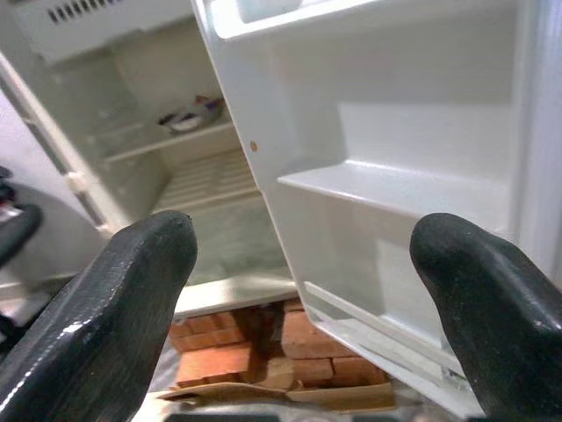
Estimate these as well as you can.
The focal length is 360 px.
Find the depth of point (363, 410).
Answer:
84 centimetres
whats closer to the camera point (537, 377) or point (336, 230)
Answer:
Point (537, 377)
Camera-to-point (525, 325) range?
Answer:
6 centimetres
ok so point (464, 300) and point (228, 229), which one is further away from the camera in this shot
Answer:
Point (228, 229)
Give me the depth of point (246, 107).
Answer:
48 centimetres
Point (246, 107) to point (525, 325), how far?
Answer:
46 centimetres
